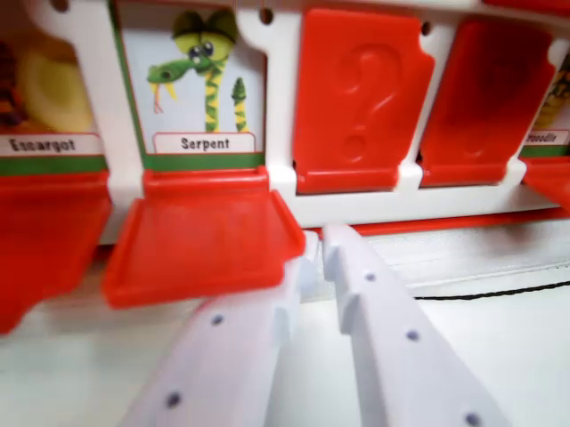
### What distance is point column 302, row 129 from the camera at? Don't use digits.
Six centimetres

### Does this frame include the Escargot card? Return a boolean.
True

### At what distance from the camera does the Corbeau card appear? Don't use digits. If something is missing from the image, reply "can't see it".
can't see it

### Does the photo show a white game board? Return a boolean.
True

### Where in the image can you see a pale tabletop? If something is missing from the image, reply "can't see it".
column 517, row 356

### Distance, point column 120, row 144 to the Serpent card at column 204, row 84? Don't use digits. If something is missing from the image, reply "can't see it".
Two centimetres

